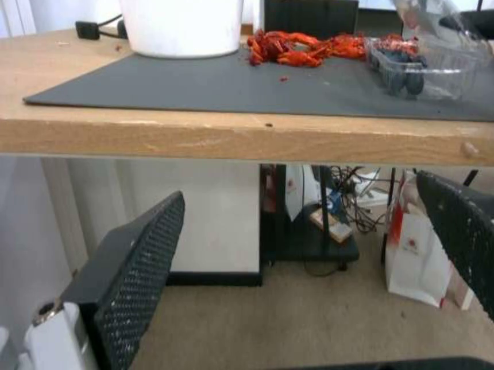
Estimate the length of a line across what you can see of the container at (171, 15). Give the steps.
Real size: about 18.4 cm
Opposite edges: (122, 12), (240, 20)
Size in pixels = sqrt((240 - 122)^2 + (20 - 12)^2) = 118 px
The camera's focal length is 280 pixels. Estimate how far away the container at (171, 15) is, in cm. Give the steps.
Depth = focal length * real size / size in pixels = 280 * 18.4 / 118 = 43.7 cm
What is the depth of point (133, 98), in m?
0.273
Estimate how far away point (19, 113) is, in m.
0.231
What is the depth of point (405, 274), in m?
1.113
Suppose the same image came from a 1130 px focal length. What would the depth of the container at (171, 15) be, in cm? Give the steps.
Depth = focal length * real size / size in pixels = 1130 * 18.4 / 118 = 176.2 cm
